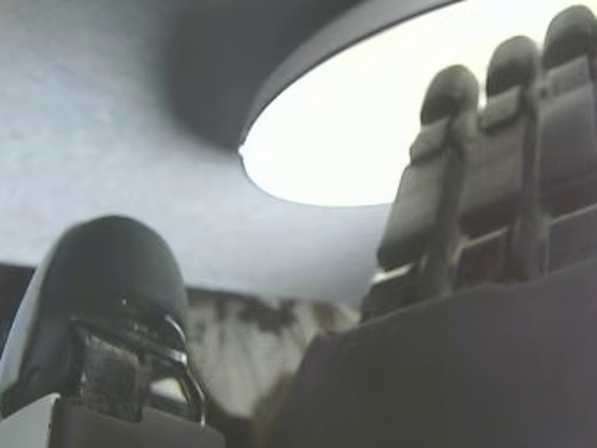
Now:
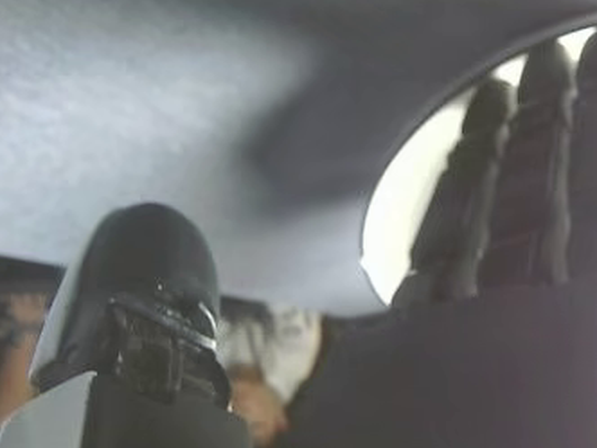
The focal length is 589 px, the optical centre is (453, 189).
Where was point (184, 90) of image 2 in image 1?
[86, 43]
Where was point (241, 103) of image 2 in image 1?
[154, 53]
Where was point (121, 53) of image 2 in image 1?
[0, 2]
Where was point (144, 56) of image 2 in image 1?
[27, 4]
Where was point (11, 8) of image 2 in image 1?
out of view
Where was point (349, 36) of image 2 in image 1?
out of view
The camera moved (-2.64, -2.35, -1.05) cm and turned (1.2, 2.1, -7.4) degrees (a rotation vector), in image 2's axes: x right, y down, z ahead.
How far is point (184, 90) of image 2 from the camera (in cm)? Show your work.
Same point in image 1: (86, 43)
Lens distortion: small
With the camera's turn undone = (86, 43) rotated by (-1.2, -2.1, 7.4) degrees = (79, 5)
Disparity in x = 79 - 184 = -105 px
Pixels from centre = 79 - 453 = -374 px
Depth = (focal length × move right - pixels from centre × move ahead) / disparity = (589 × (-2.64) - (-374) × (-1.05)) / (-105) = (-1554.96 - 392.7) / (-105) = -1947.66 / (-105) = 18.5 cm
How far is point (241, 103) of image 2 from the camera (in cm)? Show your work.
Same point in image 1: (154, 53)
Lens distortion: small
With the camera's turn undone = (154, 53) rotated by (-1.2, -2.1, 7.4) degrees = (148, 24)
Disparity in x = 148 - 241 = -93 px
Pixels from centre = 148 - 453 = -305 px
Depth = (focal length × move right - pixels from centre × move ahead) / disparity = (589 × (-2.64) - (-305) × (-1.05)) / (-93) = (-1554.96 - 320.25) / (-93) = -1875.21 / (-93) = 20.2 cm
